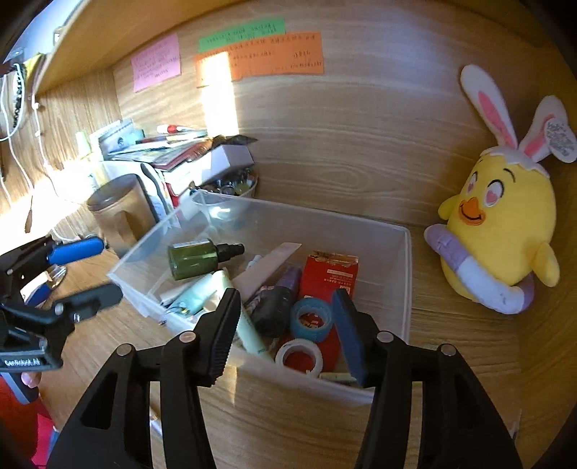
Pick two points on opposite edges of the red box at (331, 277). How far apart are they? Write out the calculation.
True span: about 5.4 cm
Edge pixels: (302, 273), (355, 281)
Apparent span = sqrt((355 - 302)^2 + (281 - 273)^2) = 54 px
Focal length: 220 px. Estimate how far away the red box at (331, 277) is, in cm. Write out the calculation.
Distance from the camera = focal length * true span / apparent span = 220 * 5.4 / 54 = 22.0 cm
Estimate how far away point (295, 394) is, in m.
0.15
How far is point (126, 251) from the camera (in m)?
0.27
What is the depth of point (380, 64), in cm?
19.0
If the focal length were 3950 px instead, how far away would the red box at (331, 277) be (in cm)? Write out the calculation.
Distance from the camera = focal length * true span / apparent span = 3950 * 5.4 / 54 = 395.0 cm
